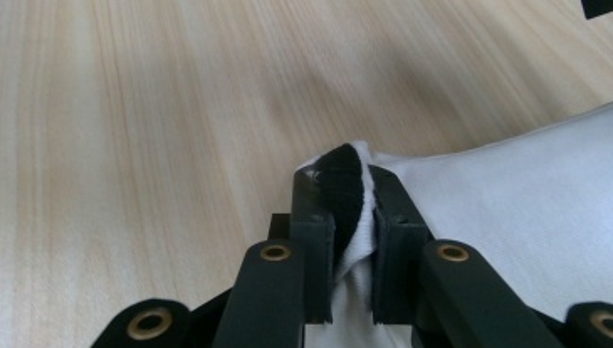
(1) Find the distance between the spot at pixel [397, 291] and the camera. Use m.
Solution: Around 0.079 meters
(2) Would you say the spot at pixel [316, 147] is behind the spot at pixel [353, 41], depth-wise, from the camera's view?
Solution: No
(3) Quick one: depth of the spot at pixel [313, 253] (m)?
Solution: Around 0.077 meters
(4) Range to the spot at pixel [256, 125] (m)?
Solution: Around 0.129 meters
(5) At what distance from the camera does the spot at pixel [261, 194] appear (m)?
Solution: Around 0.118 meters
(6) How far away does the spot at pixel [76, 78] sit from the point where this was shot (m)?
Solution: Around 0.135 meters
